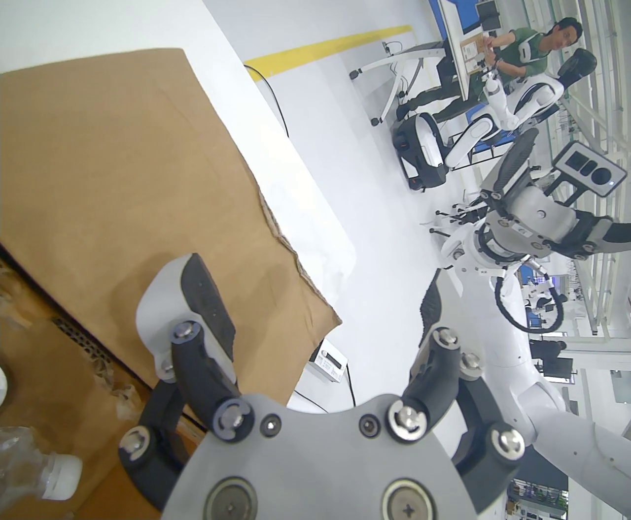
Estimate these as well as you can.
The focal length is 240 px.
What's the depth to the point at (421, 215) (metres)? 2.5 meters
Depth of the point at (412, 207) from the viewer (metres)? 2.3 meters
From the camera's point of view, how much farther is the point at (237, 125) than the point at (549, 248) (metres)? 0.1 meters
Of the point at (369, 271) and the point at (172, 341), which is a longer way from the camera? the point at (369, 271)
